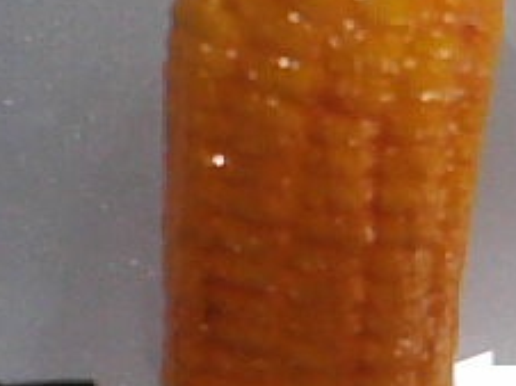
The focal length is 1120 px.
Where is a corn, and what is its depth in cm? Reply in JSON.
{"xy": [329, 284], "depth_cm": 14.1}
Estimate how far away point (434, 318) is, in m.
0.145
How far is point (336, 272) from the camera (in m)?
0.140
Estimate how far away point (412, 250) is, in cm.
14.1
